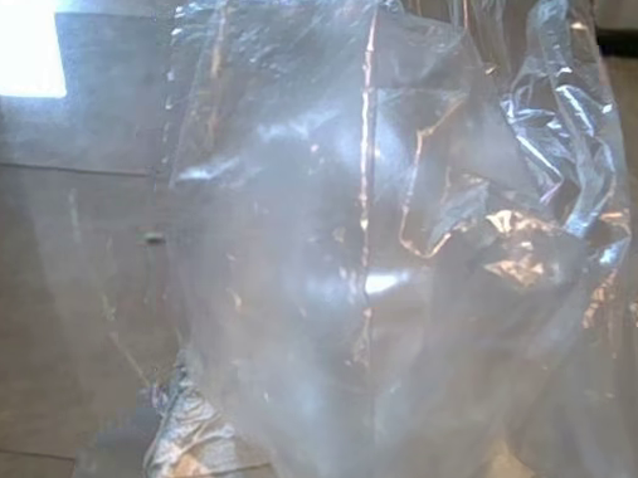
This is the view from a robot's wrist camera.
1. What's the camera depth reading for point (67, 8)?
133.6 cm.
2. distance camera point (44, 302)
92.8 cm.
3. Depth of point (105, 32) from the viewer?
129.7 cm.
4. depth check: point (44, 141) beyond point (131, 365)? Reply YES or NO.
YES.
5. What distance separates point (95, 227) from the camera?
101.2 cm.
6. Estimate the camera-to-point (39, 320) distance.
91.1 cm.
